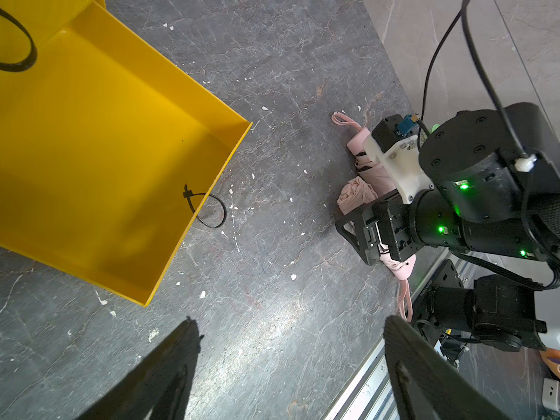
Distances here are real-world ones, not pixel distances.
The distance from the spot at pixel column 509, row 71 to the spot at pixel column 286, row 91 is 18 inches.
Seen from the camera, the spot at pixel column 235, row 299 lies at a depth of 11 inches.
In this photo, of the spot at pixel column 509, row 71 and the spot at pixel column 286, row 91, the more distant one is the spot at pixel column 509, row 71.
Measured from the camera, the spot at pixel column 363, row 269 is 15 inches away.
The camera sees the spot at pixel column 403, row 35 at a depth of 22 inches.
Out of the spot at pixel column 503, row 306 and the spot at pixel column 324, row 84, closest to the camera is the spot at pixel column 503, row 306.
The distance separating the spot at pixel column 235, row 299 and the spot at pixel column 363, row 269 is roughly 8 inches.
